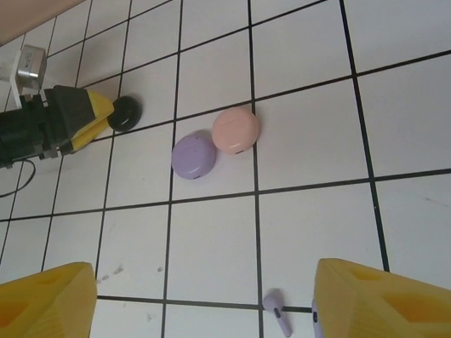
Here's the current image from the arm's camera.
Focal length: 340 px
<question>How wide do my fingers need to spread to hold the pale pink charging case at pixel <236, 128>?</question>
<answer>About 0.048m across.</answer>
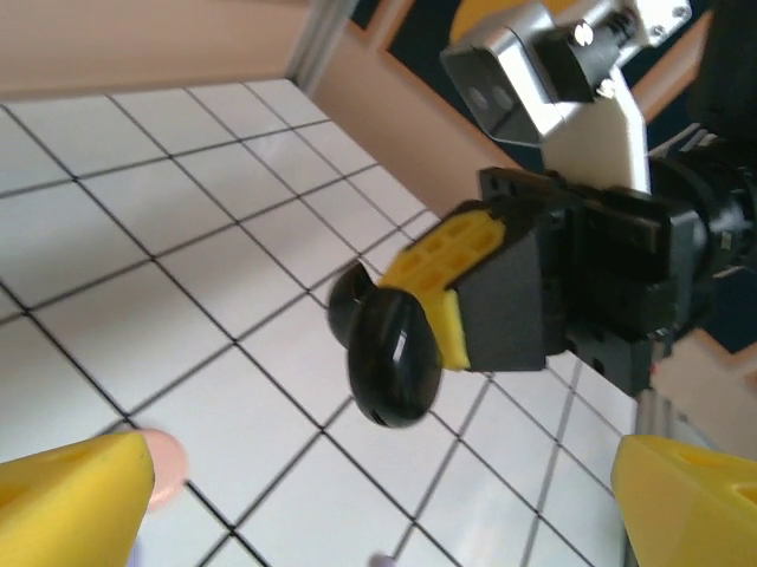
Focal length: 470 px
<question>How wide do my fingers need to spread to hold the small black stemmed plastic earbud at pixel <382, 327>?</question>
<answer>About 0.027m across.</answer>
